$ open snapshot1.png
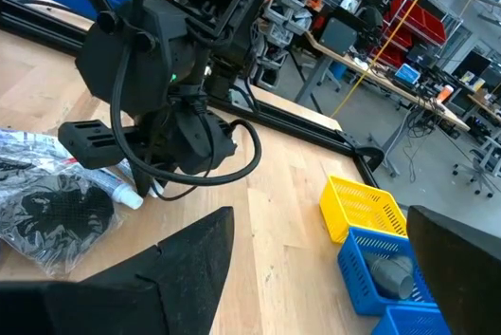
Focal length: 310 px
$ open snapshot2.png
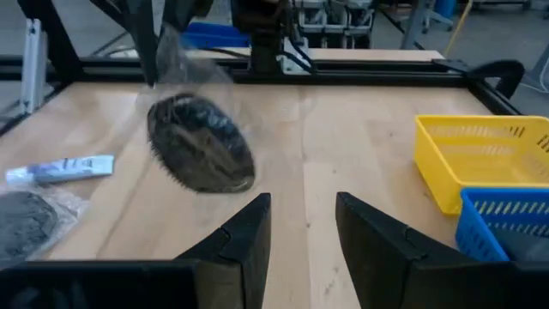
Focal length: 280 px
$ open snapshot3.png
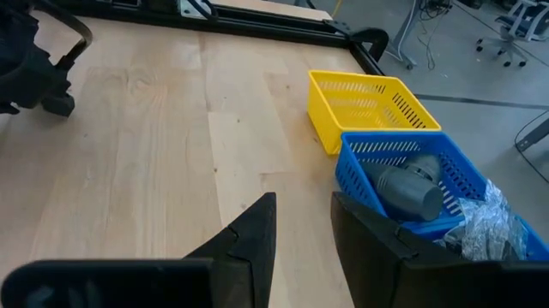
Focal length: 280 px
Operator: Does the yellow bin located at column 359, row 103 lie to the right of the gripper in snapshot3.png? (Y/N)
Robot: Y
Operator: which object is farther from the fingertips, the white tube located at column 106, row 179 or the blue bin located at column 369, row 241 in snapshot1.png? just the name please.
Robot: the blue bin
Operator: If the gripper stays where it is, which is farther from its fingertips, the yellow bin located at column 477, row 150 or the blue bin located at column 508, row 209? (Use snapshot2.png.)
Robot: the yellow bin
